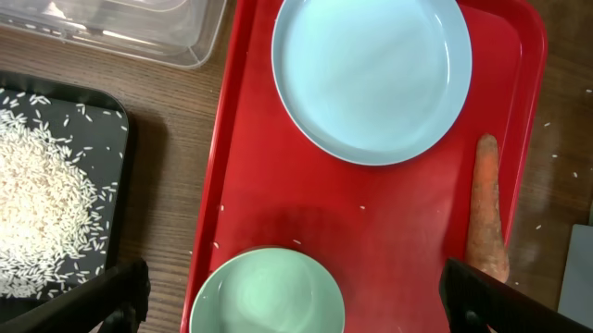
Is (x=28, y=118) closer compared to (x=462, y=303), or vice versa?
(x=462, y=303)

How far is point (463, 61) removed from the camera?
27.8 centimetres

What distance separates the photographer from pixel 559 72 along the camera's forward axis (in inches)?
12.50

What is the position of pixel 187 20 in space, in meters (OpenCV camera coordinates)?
(-0.091, -0.122, 0.248)

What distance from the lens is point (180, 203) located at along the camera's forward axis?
0.26 meters

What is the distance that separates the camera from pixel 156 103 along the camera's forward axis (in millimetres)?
254

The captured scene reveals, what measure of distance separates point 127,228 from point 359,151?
8.44 inches

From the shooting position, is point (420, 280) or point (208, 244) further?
point (420, 280)

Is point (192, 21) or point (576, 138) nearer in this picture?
point (192, 21)

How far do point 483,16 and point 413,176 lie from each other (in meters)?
0.18

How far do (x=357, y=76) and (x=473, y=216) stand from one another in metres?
0.18

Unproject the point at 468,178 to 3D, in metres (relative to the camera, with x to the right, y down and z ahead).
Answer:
(0.174, 0.011, 0.303)

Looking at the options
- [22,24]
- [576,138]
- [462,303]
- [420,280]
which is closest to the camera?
[462,303]

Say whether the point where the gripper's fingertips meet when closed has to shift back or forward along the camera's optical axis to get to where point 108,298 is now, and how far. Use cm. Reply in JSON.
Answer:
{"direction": "back", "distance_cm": 1.9}

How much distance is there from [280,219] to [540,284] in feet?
0.98

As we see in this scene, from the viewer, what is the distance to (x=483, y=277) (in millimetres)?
77

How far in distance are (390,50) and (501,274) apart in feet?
0.76

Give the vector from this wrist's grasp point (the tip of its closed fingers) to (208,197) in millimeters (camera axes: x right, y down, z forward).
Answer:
(-72, -9, 154)

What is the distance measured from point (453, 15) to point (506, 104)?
10.9 centimetres

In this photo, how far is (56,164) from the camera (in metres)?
0.24

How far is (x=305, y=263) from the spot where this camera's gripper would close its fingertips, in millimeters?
174

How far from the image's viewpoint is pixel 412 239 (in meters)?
0.30

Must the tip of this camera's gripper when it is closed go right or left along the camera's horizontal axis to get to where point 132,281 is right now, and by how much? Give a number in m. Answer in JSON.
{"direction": "left", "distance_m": 0.047}

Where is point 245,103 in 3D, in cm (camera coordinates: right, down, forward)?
(-4.6, -5.7, 26.4)

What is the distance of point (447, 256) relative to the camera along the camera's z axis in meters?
0.30

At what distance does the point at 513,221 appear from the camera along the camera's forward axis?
0.32 m

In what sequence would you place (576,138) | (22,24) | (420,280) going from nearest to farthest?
(22,24), (420,280), (576,138)
